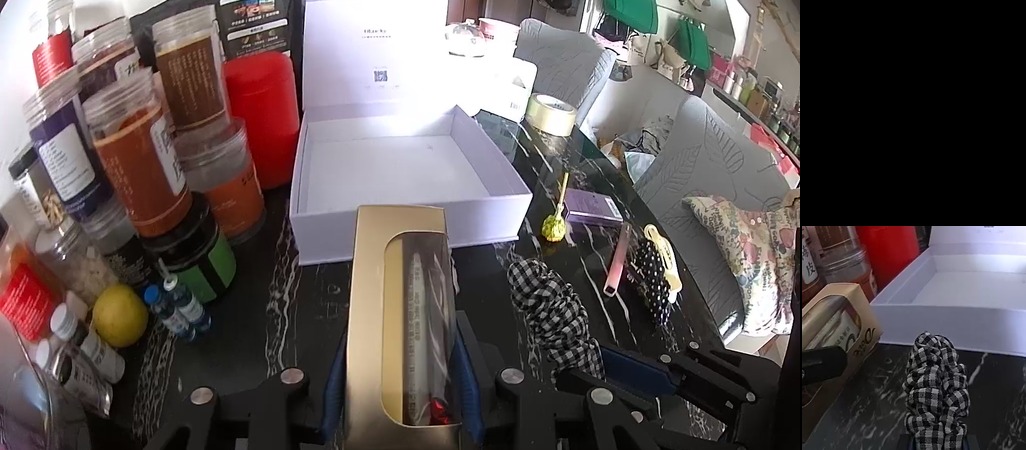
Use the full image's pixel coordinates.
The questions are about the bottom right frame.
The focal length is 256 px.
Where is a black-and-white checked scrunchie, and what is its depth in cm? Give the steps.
Location: (937, 382)
Edge pixels: (905, 426), (965, 422)
Size in the image = √((965 - 905)² + (426 - 422)²) = 60 px
Actual size ≈ 2.9 cm
Distance from the camera = focal length · actual size / size in the image = 256 · 2.9 / 60 = 12.4 cm
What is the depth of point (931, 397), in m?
0.120
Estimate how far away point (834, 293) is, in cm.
15.2
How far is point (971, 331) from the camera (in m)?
0.274
